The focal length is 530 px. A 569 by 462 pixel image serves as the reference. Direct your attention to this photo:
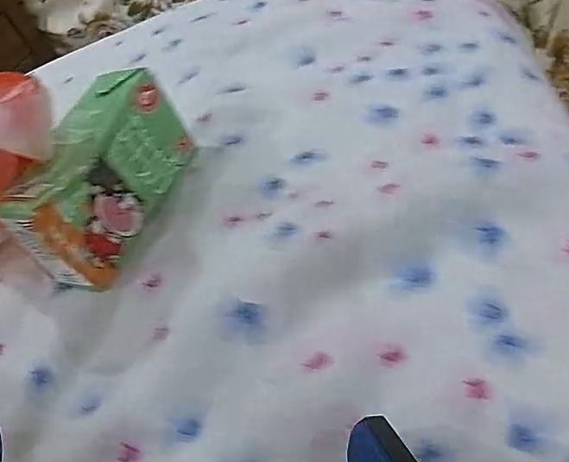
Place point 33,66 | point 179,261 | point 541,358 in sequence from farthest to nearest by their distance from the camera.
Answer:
1. point 33,66
2. point 179,261
3. point 541,358

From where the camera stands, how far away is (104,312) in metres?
0.187

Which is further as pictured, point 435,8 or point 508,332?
point 435,8

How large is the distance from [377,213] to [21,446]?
5.68 inches

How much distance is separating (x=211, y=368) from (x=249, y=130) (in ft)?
0.378

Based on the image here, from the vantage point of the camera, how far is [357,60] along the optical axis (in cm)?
24.4

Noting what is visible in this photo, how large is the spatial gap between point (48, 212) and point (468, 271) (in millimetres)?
142

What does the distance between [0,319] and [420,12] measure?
0.819 feet

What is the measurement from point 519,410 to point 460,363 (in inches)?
0.83

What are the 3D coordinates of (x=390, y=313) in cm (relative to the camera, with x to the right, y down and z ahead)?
(3.1, 2.3, 15.0)

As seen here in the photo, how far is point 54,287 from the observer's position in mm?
207

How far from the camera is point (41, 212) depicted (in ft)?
0.566

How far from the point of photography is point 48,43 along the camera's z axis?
1.320 meters

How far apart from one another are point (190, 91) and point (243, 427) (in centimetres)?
19.3

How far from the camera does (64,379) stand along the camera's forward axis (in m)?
0.170

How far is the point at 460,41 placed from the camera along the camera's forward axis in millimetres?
226

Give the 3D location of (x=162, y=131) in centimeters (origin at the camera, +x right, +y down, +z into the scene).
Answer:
(-5.1, -4.3, 22.1)

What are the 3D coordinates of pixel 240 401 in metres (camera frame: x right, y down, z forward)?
(-0.012, 0.048, 0.145)

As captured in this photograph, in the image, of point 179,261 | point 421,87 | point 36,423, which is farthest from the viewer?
point 421,87

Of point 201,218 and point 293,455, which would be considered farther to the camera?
point 201,218

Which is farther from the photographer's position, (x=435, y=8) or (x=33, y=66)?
(x=33, y=66)

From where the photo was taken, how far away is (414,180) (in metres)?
0.180

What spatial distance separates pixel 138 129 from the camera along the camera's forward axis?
21.2cm
